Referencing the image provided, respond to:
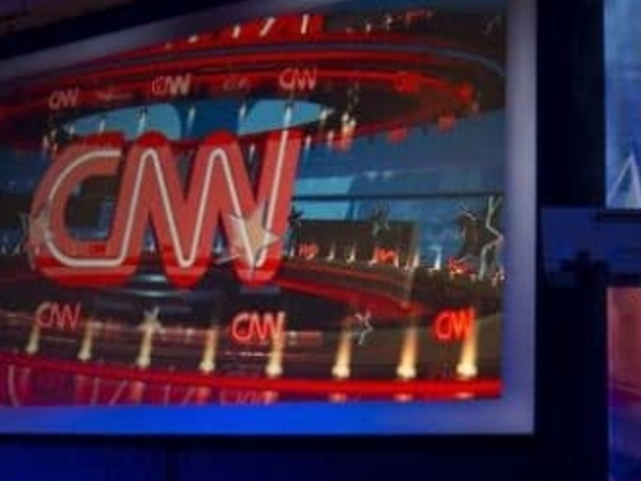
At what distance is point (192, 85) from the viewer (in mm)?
5873

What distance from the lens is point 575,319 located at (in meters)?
4.38

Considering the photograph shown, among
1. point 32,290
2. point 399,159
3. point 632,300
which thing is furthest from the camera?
point 32,290

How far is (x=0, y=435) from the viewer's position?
593 centimetres

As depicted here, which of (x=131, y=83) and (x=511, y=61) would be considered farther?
(x=131, y=83)

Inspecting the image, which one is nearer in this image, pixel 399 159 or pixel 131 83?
pixel 399 159

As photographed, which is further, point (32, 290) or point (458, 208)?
point (32, 290)

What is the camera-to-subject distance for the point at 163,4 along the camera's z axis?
21.1 feet

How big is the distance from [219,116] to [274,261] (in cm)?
100

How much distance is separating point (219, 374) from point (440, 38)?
2.05 metres

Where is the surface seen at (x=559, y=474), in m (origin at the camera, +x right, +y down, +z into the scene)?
(1.04, 1.02, 4.22)

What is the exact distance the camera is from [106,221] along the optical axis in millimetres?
5883

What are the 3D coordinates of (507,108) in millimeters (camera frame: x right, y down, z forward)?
(890, -631, 4671)

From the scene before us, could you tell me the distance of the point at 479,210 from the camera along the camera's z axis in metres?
4.60

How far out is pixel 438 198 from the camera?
4724 mm

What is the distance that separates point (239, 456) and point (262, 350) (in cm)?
56

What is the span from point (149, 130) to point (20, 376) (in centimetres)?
158

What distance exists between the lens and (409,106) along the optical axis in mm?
4988

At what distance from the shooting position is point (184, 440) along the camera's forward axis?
528 cm

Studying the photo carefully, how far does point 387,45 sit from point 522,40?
2.53ft

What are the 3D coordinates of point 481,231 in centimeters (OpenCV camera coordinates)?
(75, -4, 457)

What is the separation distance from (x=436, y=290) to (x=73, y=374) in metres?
2.23

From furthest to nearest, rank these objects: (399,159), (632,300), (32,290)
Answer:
(32,290) → (399,159) → (632,300)
